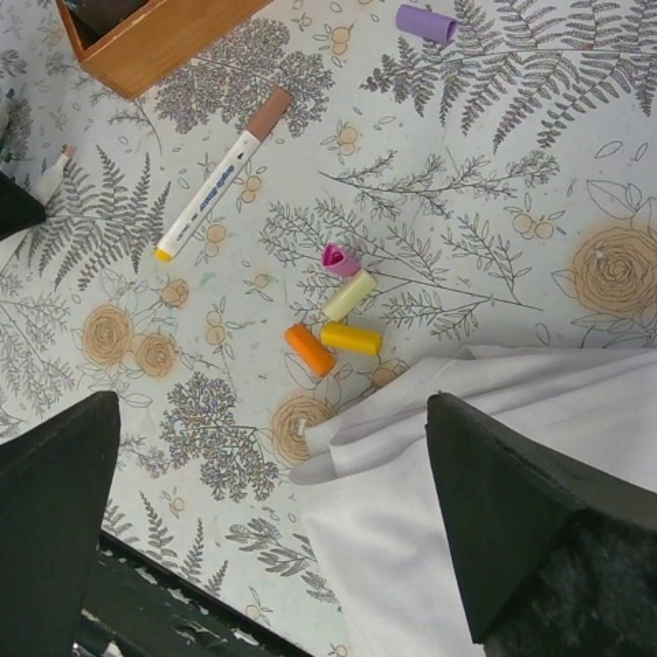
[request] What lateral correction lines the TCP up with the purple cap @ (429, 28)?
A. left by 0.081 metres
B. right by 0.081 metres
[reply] B.
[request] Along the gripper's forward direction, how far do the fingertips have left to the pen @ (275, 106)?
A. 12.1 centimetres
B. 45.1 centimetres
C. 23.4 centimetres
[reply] C.
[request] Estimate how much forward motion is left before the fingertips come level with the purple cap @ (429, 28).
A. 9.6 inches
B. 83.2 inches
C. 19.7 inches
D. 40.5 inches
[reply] A.
